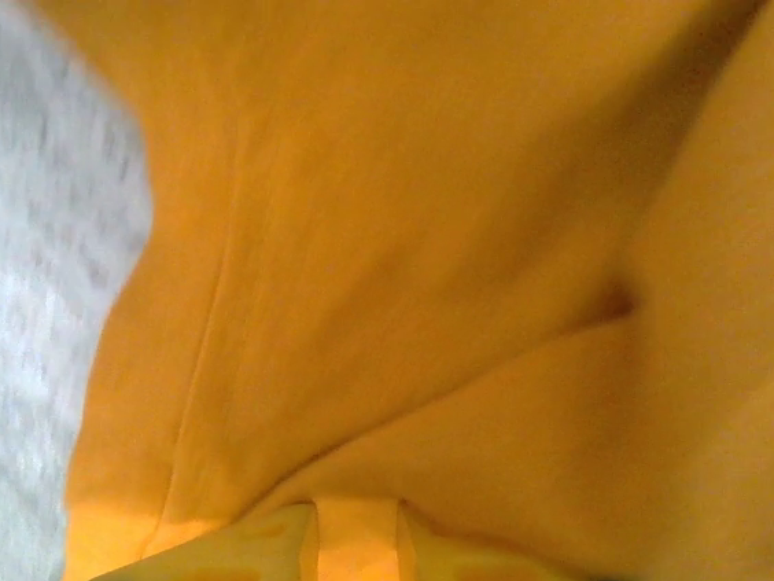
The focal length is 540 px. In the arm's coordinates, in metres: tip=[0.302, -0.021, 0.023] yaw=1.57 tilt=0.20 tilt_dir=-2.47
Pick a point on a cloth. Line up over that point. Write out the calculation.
Cloth: pixel (28, 202)
Where the gripper would land: (355, 526)
Gap right in the image ≈ -0.058 m
Gap up in the image ≈ 0.056 m
Image right, in the arm's axes = (cos(yaw), sin(yaw)) = (cos(1.57), sin(1.57)) = (0.001, 1.000)
Image up, in the arm's axes = (-sin(yaw), cos(yaw)) = (-1.000, 0.001)
Move = gap right · image right + gap up · image up = -0.058 · (0.001, 1.000) + 0.056 · (-1.000, 0.001) = (-0.056, -0.058) m
Target = tip + move = (0.302, -0.021) + (-0.056, -0.058) = (0.246, -0.079) m
Length of the move = √((-0.056)² + (-0.058)²) = 0.081 m
Lined up to begin with (within 0.02 m)? 0.081 ≥ 0.02, so no
